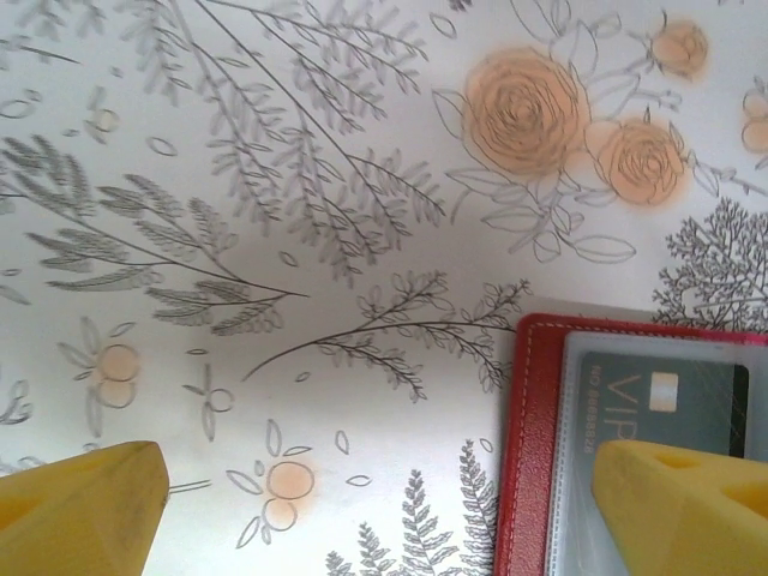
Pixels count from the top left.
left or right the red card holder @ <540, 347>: Right.
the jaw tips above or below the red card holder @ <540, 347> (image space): Below.
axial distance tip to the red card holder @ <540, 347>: 4.7 cm.
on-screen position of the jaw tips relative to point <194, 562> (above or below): Above.
